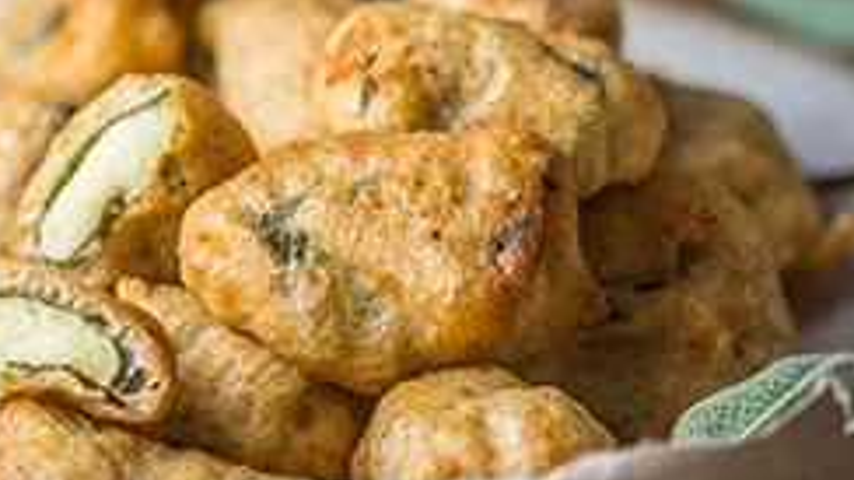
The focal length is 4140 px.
How wide is the fried fritter at column 397, row 254 from the gripper's point of view? about 1.4in
What's the depth of the fried fritter at column 397, row 254 in this frame? about 23.4in
The fried fritter at column 397, row 254, length end to end? about 2.3in
